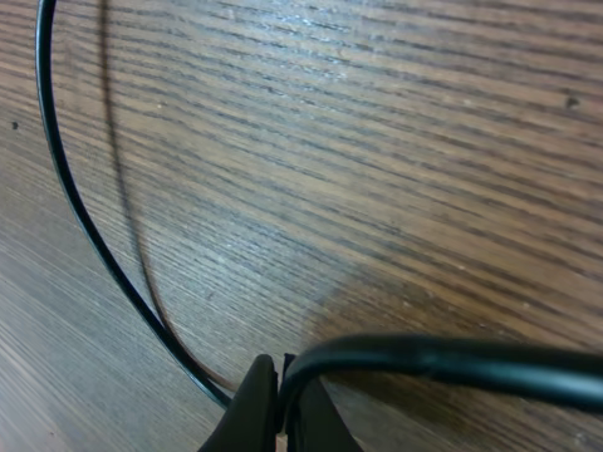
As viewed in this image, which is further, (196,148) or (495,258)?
(196,148)

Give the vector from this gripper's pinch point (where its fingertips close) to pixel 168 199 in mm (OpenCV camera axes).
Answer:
(-32, -42, 16)

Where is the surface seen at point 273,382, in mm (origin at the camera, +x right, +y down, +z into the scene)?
(-6, 30, 79)

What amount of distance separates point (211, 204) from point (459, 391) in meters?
0.069

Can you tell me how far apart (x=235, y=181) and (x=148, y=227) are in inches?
1.49

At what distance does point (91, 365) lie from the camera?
0.537ft

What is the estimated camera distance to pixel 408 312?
0.084m

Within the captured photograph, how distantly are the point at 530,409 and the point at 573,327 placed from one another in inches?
0.70

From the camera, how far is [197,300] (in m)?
0.117

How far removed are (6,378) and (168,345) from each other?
0.542 ft

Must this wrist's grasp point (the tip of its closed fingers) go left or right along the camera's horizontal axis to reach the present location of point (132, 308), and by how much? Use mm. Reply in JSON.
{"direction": "left", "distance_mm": 53}

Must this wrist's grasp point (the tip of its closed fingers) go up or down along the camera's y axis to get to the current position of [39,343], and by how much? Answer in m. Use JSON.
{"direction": "down", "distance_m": 0.020}

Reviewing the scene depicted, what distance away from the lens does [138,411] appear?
0.155m

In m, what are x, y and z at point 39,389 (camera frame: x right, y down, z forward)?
(-0.135, 0.085, 0.203)

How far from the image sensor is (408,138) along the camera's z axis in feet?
0.243

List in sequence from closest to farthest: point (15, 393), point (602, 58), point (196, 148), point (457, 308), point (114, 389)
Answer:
point (602, 58) < point (457, 308) < point (196, 148) < point (114, 389) < point (15, 393)

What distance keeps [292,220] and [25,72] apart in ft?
0.346

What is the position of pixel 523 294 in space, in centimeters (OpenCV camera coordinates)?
(3.9, 1.2, 7.3)

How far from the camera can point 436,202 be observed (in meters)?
0.075

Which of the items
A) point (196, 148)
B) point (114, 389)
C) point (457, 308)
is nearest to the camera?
point (457, 308)

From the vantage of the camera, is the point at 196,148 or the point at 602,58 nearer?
the point at 602,58

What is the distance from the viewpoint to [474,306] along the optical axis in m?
0.077

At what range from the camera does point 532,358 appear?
0.242ft

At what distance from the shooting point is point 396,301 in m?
0.085

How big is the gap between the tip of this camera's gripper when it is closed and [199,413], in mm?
57

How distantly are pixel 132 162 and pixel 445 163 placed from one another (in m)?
0.084
